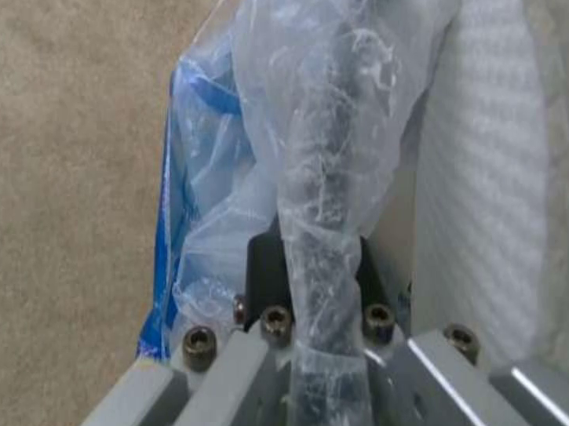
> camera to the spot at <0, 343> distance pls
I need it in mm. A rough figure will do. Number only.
337
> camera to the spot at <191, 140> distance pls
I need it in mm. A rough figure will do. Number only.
183
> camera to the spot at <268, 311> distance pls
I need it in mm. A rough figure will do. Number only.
103
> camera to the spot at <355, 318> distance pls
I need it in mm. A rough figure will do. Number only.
104
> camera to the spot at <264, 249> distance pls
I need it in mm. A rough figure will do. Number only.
128
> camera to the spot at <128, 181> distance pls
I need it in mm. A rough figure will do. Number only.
439
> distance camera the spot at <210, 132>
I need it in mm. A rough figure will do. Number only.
183
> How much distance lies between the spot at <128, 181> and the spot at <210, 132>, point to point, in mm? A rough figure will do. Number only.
296
